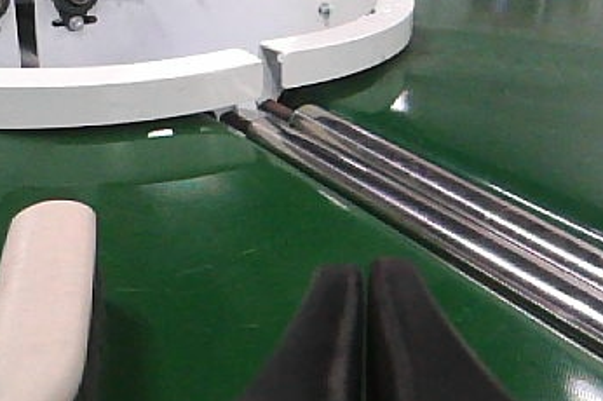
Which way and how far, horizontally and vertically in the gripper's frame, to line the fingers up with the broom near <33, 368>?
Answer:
left 4.2 in / down 4.5 in
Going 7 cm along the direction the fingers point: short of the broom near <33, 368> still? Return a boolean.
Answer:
true
